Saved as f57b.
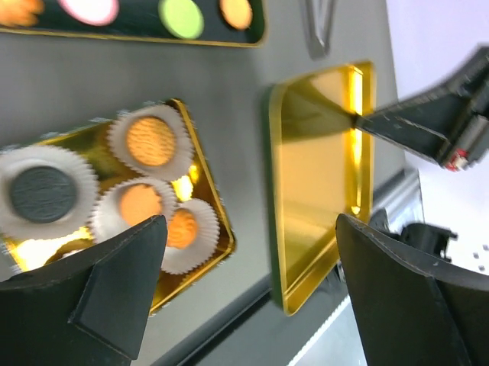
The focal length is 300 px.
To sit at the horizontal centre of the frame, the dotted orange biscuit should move right.
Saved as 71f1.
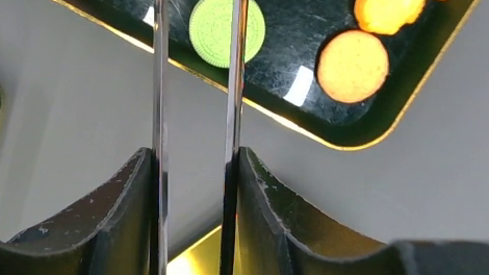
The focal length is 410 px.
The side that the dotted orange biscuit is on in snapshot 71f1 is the right.
